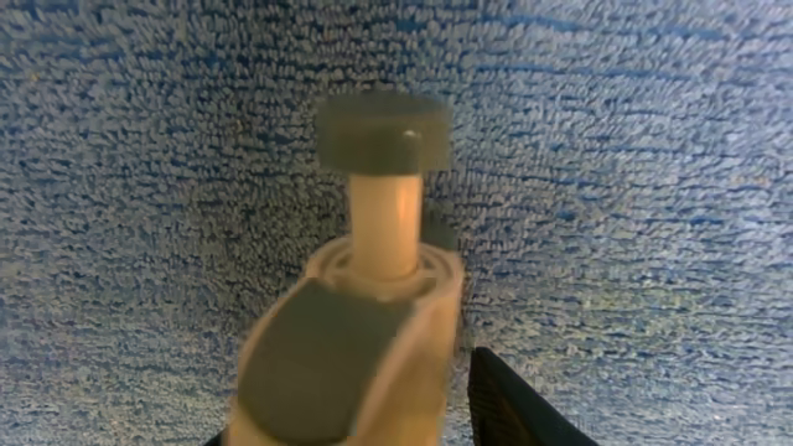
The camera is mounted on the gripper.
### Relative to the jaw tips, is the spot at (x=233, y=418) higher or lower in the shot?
Lower

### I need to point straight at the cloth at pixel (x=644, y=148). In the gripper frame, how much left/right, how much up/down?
Right 49 mm, then up 54 mm

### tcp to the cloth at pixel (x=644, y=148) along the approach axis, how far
9 mm

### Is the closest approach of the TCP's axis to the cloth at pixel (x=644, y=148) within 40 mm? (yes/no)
No

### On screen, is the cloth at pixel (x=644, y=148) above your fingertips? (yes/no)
Yes

